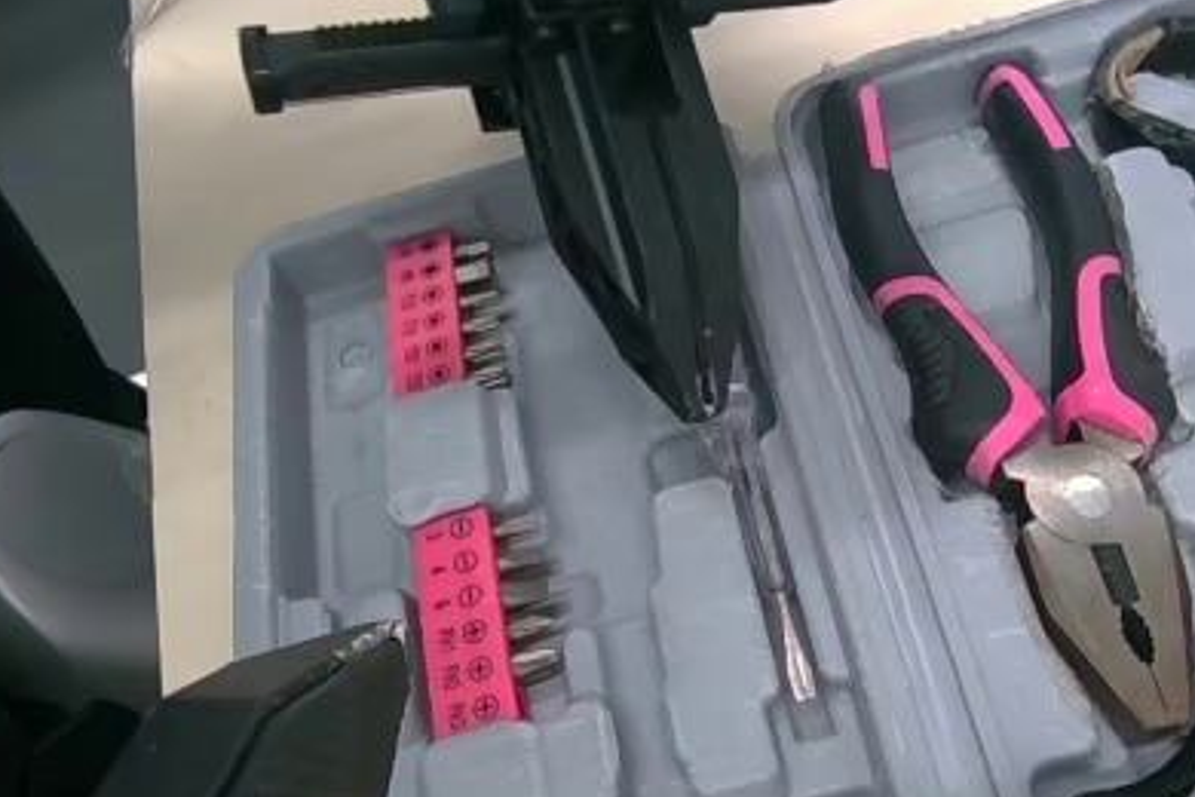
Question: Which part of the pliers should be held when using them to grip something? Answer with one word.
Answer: Handles

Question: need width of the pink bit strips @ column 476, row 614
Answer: 0.016 m

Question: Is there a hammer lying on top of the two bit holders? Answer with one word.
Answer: No

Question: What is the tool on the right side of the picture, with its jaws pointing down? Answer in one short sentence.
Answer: It is a pair of pliers with pink and black handles.

